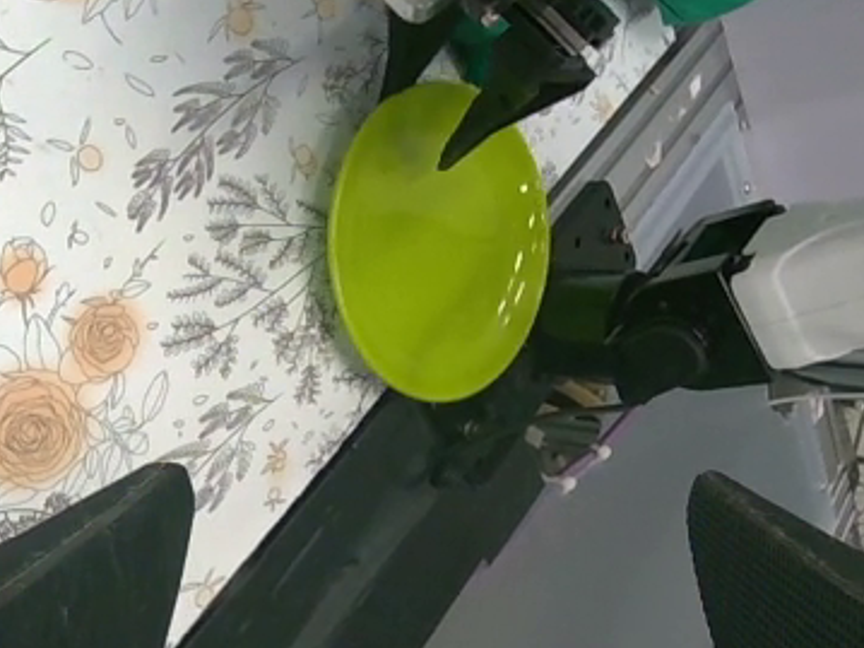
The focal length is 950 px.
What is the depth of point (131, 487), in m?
0.130
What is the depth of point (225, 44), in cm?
37.5
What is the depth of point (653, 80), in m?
0.626
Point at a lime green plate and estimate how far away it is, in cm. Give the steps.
Location: (441, 254)
Opposite edges: (439, 85), (439, 401)
Span in pixels = 401 − 85 = 316 px
Physical span ≈ 15.0 cm
Depth = focal length × physical span / span in pixels = 950 × 15.0 / 316 = 45.1 cm
